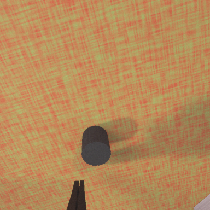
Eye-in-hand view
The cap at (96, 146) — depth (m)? About 0.105 m from the camera.
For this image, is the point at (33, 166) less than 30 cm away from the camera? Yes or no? Yes.
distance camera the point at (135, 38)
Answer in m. About 0.103 m from the camera.
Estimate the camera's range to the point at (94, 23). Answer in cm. The point at (94, 23) sits about 9.8 cm away.
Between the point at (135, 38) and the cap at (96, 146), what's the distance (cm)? Roughly 6.6 cm.
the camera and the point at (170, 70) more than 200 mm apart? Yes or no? No.
